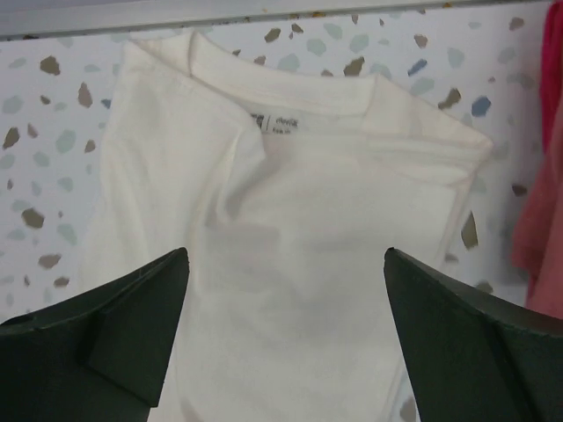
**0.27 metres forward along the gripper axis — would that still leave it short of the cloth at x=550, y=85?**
no

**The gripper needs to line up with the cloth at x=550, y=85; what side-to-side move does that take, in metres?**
0.163 metres right

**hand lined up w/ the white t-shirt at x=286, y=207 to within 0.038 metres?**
no

